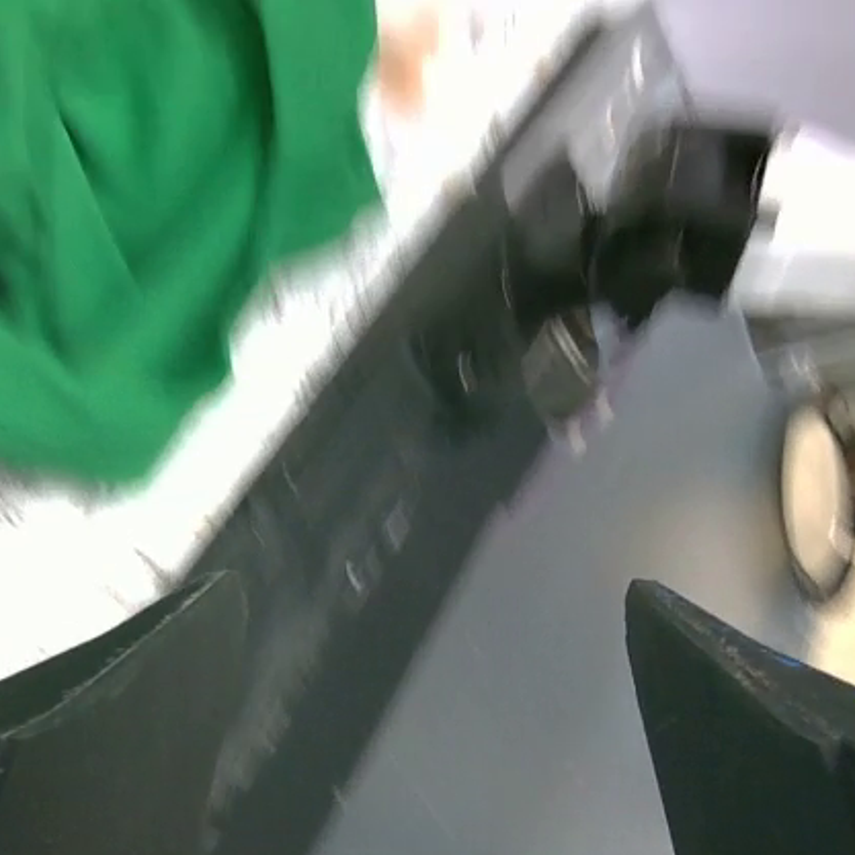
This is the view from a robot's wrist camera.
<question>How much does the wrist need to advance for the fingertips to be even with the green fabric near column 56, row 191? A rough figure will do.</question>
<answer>15 centimetres.</answer>
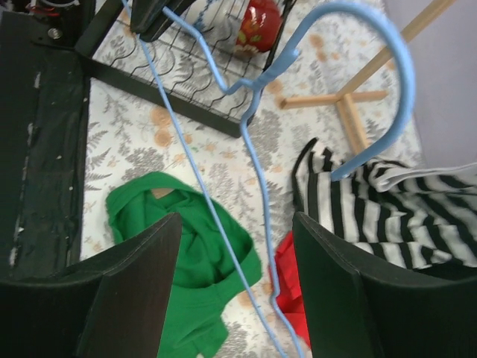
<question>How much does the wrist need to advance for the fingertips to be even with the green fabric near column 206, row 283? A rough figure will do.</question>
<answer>7 centimetres.</answer>
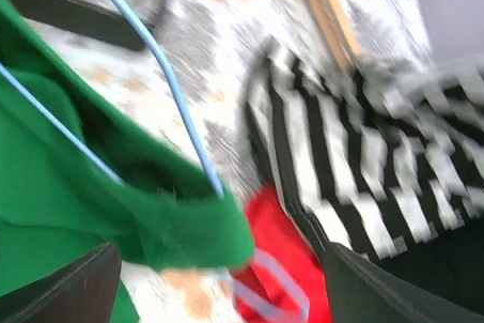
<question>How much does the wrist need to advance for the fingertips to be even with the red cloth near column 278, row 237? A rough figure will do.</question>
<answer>16 centimetres.</answer>
